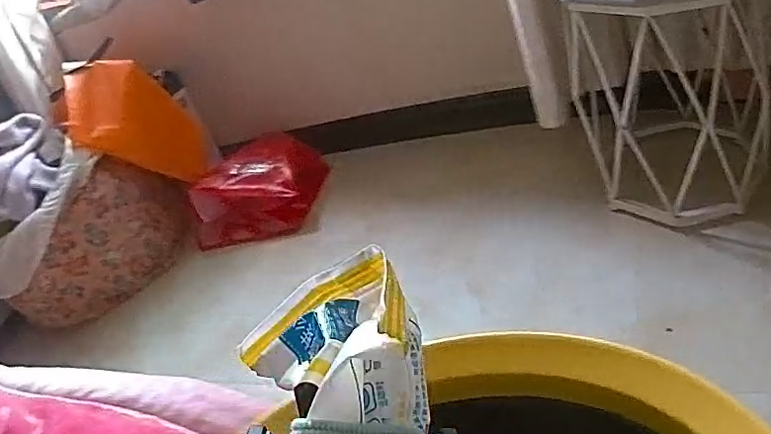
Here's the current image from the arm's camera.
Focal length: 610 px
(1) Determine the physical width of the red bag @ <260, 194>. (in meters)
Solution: 0.36 m.
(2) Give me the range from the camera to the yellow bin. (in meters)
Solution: 0.23 m.
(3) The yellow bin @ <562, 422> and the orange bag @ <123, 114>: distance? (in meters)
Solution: 1.39 m.
